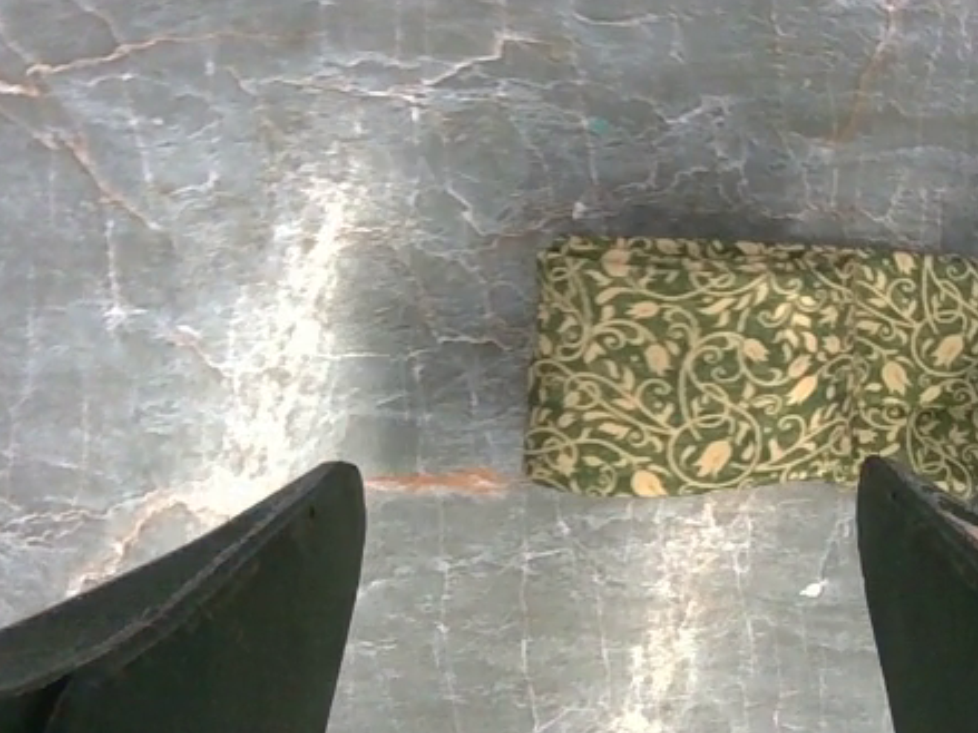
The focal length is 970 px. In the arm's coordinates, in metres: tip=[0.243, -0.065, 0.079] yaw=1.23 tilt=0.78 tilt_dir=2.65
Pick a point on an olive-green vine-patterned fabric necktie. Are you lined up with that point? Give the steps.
Olive-green vine-patterned fabric necktie: at (745, 362)
Going straight down, the gripper lands at: (581, 441)
Offset right in the image ≈ 0.031 m
Offset up in the image ≈ 0.015 m
Image right, in the arm's axes = (cos(yaw), sin(yaw)) = (cos(1.23), sin(1.23)) = (0.334, 0.942)
Image up, in the arm's axes = (-sin(yaw), cos(yaw)) = (-0.942, 0.334)
Move = offset right · image right + offset up · image up = 0.031 · (0.334, 0.942) + 0.015 · (-0.942, 0.334) = (-0.004, 0.034) m
Goal = tip + move = (0.243, -0.065) + (-0.004, 0.034) = (0.239, -0.031) m
Distance to move = √((-0.004)² + 0.034²) = 0.034 m
Lined up (within 0.02 m)? 0.034 ≥ 0.02, so no
